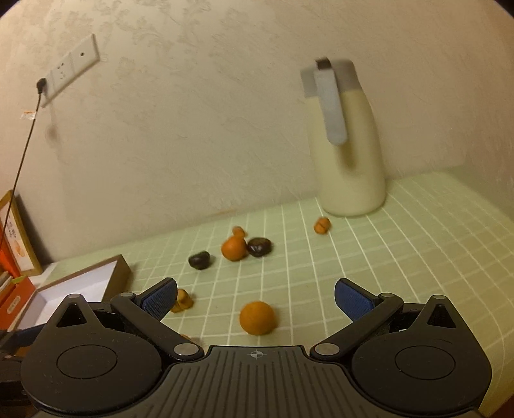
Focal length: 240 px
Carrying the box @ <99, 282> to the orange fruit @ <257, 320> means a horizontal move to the right in the frame.
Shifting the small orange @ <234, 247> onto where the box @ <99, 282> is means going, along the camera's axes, 31.6 cm to the left, 9.5 cm down and 6.8 cm forward.
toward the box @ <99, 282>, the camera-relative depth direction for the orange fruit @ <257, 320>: farther
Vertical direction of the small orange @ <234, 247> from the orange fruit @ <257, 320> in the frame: up
